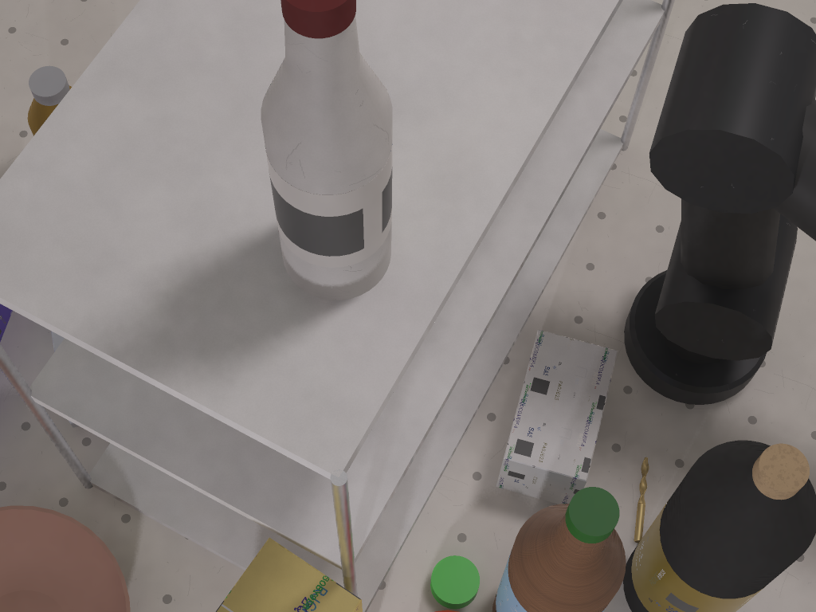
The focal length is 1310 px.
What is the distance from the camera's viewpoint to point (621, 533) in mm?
1073

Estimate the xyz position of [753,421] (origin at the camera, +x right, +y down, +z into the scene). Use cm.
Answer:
(29.5, 9.8, 111.6)

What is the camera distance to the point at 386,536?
105.7cm

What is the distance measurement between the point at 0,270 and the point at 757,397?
674mm

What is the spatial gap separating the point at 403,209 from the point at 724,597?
371 mm

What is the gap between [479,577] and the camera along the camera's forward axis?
103.7 cm

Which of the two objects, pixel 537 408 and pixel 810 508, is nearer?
pixel 810 508

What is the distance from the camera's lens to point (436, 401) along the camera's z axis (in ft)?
2.938

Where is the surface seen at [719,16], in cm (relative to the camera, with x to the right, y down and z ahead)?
(19.7, -18.3, 82.6)

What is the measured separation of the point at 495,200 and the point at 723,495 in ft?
0.796

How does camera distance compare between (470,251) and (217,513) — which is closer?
(470,251)

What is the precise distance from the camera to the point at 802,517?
0.812 meters

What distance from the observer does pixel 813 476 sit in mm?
1096

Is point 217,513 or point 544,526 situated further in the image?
point 217,513

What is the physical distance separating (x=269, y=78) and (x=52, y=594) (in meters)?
0.497

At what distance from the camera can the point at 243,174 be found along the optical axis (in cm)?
74.0

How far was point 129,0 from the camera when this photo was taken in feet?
4.235
